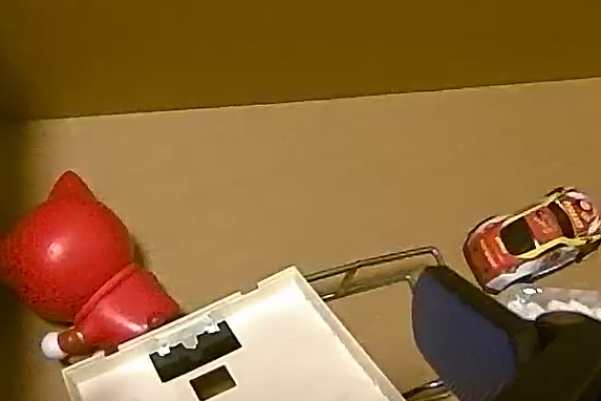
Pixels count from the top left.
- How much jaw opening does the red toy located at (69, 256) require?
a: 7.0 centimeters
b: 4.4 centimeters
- b
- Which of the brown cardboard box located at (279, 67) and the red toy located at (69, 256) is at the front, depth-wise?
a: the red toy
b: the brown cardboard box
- a
